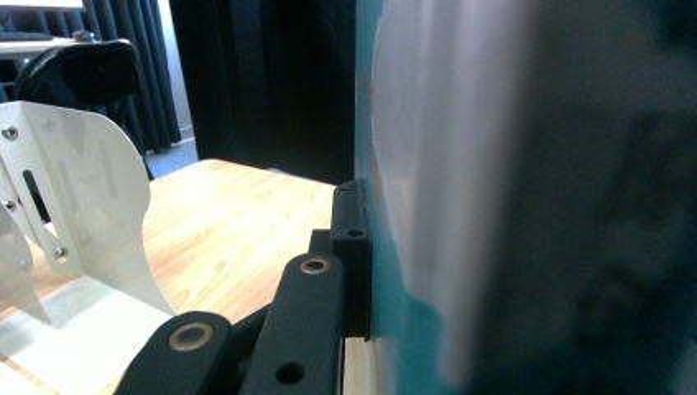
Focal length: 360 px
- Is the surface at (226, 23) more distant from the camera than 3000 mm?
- no
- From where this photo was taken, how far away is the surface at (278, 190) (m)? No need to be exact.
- approx. 0.54 m
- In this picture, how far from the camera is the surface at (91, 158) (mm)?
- approx. 267 mm
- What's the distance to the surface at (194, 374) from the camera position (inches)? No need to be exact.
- approx. 2 in
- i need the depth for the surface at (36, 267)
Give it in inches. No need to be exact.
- approx. 14 in
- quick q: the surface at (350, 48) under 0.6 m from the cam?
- no
